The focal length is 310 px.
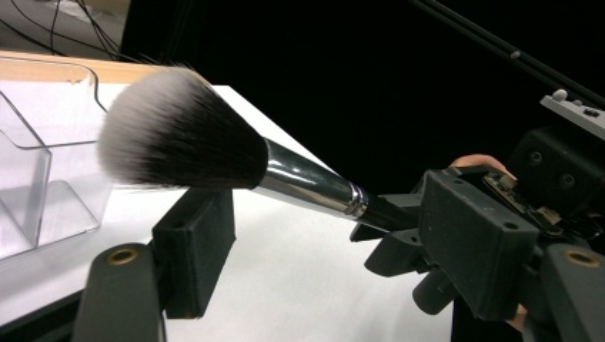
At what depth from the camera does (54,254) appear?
203mm

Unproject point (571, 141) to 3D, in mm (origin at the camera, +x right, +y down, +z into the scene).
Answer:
(137, -15, 157)

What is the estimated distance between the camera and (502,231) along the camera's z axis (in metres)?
0.065

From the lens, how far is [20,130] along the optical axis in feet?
0.545

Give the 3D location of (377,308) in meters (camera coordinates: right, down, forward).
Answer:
(0.078, 0.144, 0.322)

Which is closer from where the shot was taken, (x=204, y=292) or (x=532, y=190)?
(x=204, y=292)

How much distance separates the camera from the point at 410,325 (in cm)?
32.7

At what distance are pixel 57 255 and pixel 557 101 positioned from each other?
31.1cm

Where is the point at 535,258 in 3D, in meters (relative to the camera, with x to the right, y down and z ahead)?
(0.052, 0.020, 0.068)

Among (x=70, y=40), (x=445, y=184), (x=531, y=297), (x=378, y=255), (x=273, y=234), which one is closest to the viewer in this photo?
(x=531, y=297)

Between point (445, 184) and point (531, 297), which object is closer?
point (531, 297)

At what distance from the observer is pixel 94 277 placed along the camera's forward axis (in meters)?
0.059

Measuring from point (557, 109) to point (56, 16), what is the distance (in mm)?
1854

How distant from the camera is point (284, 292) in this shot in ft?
0.905

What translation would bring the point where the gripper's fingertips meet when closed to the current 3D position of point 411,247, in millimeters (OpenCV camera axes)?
(34, 23, 10)

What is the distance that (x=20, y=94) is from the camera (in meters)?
0.188

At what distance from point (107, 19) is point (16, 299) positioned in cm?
155.7

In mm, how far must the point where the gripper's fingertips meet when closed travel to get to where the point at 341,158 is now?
864

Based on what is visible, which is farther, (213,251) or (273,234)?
(273,234)

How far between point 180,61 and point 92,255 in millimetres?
1009

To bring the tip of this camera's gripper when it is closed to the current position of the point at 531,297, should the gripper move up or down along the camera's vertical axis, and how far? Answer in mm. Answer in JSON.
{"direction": "down", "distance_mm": 19}

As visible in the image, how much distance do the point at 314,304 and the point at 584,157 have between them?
224mm

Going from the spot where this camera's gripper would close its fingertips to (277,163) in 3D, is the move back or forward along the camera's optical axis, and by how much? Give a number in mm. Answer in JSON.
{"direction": "back", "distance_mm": 32}

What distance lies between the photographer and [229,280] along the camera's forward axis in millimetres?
256

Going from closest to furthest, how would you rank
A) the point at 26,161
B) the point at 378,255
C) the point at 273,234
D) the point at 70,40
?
1. the point at 378,255
2. the point at 26,161
3. the point at 273,234
4. the point at 70,40

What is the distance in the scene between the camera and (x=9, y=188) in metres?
0.155

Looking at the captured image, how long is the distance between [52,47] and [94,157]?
1646 mm
